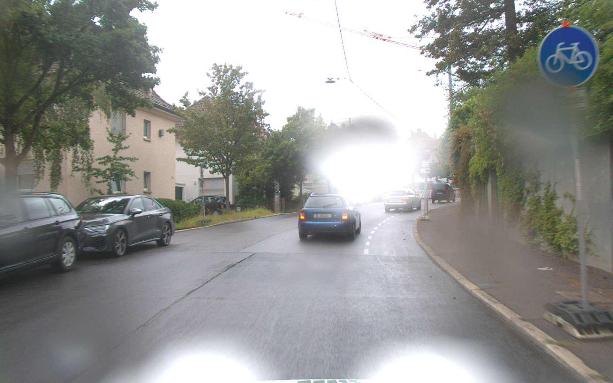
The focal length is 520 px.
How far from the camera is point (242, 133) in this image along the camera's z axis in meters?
28.2

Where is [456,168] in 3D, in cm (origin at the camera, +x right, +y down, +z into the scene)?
(696, -93, 2474)

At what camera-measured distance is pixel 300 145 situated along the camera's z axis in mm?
38928

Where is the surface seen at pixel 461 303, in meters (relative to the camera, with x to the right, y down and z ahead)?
(2.00, 1.47, 6.89)

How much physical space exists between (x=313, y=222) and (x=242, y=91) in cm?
1530

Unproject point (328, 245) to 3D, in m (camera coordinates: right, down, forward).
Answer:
(0.46, 1.51, 14.18)

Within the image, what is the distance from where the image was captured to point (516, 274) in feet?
27.7

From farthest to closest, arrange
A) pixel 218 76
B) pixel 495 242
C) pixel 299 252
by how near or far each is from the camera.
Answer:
pixel 218 76 > pixel 495 242 > pixel 299 252

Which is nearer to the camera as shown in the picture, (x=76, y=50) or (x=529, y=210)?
(x=76, y=50)

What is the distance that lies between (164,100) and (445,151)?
17.9 meters

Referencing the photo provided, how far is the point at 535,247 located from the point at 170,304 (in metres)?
8.61

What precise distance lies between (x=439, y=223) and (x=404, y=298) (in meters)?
14.8

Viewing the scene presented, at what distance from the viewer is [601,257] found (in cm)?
896

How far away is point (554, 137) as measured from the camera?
10427mm

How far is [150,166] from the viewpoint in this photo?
30.7 metres

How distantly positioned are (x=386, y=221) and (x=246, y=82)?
10925mm

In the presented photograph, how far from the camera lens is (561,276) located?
8.22 meters

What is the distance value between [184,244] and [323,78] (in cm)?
1573

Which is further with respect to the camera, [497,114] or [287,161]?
[287,161]

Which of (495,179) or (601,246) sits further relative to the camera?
(495,179)

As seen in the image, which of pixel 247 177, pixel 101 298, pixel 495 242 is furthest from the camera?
pixel 247 177

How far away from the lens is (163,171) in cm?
3211

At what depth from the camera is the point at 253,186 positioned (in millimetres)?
39274
